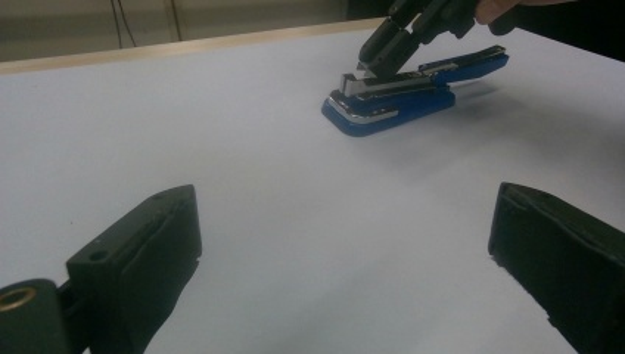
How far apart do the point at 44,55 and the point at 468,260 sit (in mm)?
1450

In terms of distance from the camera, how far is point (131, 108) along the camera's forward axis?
0.28m

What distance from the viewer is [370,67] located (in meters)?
0.27

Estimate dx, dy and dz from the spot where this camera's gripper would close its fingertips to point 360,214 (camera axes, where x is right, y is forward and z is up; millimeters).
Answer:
(21, 94, -17)

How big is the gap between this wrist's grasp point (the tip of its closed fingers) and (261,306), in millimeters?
81

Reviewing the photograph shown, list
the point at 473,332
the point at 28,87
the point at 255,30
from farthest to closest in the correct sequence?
the point at 255,30 > the point at 28,87 > the point at 473,332

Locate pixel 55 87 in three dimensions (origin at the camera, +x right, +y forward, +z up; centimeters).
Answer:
(-24.2, 29.8, 8.4)

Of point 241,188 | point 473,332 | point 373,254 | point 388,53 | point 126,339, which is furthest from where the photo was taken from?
point 388,53

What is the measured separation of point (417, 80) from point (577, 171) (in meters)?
0.15

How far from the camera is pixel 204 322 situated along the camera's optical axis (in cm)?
15.2

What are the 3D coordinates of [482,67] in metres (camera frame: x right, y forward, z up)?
(0.176, 0.330, 0.114)

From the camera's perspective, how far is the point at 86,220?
7.48 inches

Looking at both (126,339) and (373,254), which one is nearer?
(126,339)

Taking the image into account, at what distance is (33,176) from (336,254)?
0.684ft

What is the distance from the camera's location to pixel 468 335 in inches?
6.08

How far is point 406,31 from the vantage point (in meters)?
0.26

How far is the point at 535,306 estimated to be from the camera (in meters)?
0.17

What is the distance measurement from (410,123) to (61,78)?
0.34m

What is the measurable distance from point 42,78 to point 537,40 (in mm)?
649

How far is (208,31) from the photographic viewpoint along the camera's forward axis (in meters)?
1.41

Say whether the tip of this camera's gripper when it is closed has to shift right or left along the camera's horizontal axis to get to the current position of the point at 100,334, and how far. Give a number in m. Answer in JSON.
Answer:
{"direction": "left", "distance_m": 0.049}

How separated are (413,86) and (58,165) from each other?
0.29m

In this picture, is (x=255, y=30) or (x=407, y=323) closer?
(x=407, y=323)

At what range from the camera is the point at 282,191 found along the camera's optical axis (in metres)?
0.22

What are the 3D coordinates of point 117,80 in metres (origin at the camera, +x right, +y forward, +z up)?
(-0.195, 0.317, 0.097)

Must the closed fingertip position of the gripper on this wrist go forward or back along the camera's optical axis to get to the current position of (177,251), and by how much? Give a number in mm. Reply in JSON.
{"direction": "back", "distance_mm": 38}

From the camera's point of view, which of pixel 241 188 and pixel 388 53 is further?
pixel 388 53
